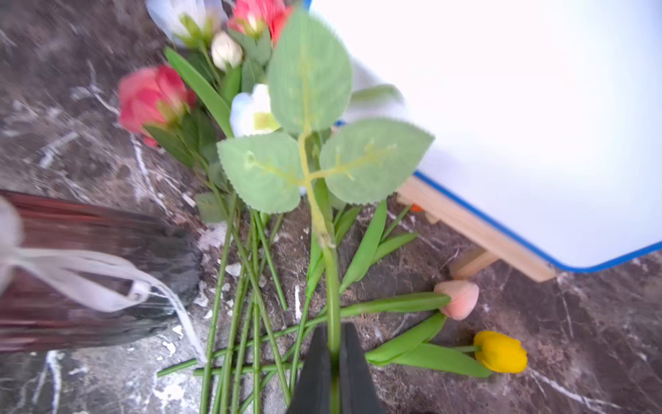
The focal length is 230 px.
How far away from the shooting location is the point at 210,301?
241mm

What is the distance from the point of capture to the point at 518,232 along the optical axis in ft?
0.50

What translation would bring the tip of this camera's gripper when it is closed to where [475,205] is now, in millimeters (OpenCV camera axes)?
(96, -52, 57)

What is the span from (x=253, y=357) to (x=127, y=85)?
293 millimetres

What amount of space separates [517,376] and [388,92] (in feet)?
1.04

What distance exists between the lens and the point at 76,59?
297 millimetres

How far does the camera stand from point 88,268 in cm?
11.7

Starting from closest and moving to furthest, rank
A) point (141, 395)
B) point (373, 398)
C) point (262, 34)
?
1. point (373, 398)
2. point (141, 395)
3. point (262, 34)

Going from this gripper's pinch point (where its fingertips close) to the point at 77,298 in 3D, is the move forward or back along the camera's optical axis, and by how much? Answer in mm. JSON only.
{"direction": "forward", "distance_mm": 19}

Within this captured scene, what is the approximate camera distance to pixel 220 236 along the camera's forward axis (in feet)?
0.85

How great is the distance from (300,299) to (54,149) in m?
0.32

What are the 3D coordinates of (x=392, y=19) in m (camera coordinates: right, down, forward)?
(0.030, -0.083, 0.109)

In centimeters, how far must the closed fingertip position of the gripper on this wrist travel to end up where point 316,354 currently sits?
1.9

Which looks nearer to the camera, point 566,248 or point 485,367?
point 566,248

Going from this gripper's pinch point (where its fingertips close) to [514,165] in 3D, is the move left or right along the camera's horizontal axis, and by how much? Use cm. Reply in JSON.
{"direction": "right", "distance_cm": 10.3}

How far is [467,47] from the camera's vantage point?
10.6cm

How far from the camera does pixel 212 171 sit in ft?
0.84

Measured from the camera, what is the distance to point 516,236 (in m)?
0.15

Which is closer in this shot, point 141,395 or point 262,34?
point 141,395

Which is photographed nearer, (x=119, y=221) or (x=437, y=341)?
(x=119, y=221)

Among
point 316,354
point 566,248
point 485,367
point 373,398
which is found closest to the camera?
point 373,398

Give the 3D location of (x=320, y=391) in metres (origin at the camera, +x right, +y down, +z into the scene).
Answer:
(-0.002, 0.046, 0.062)

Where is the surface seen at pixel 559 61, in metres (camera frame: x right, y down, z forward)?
(0.097, -0.057, 0.096)

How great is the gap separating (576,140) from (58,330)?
0.27 m

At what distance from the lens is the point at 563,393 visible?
0.839 ft

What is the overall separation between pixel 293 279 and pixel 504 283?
0.837ft

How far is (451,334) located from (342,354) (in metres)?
0.25
